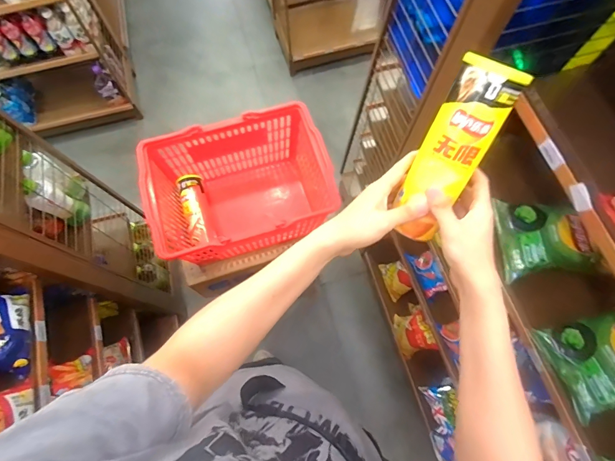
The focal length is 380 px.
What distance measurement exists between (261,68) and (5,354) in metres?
1.986

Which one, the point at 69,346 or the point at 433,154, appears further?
the point at 69,346

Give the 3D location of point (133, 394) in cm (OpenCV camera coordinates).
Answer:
(-15.4, 14.5, 33.6)

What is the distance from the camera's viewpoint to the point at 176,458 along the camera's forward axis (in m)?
0.304

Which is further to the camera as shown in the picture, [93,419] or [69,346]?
[69,346]

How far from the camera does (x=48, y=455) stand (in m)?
0.250

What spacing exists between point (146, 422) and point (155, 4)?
2506 mm

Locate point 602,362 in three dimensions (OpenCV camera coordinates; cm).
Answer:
(52.0, 23.4, 67.4)

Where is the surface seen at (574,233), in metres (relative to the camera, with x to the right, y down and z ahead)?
(0.517, 0.005, 0.738)

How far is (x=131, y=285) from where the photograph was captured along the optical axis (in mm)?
1059

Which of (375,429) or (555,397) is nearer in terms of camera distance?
(555,397)

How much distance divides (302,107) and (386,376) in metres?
1.174

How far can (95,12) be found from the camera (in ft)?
5.375

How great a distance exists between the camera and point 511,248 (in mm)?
742

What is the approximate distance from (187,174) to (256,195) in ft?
0.686

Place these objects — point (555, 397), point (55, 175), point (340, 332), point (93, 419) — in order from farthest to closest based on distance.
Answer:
point (340, 332)
point (55, 175)
point (555, 397)
point (93, 419)

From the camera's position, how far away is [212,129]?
915 mm

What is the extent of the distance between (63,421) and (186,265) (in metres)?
0.757

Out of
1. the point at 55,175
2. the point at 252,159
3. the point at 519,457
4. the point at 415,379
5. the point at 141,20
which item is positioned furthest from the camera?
the point at 141,20

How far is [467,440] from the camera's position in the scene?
40.4cm

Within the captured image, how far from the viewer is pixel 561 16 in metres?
0.600

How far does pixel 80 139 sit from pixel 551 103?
201.0 cm

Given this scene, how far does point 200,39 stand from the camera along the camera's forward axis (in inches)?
88.53
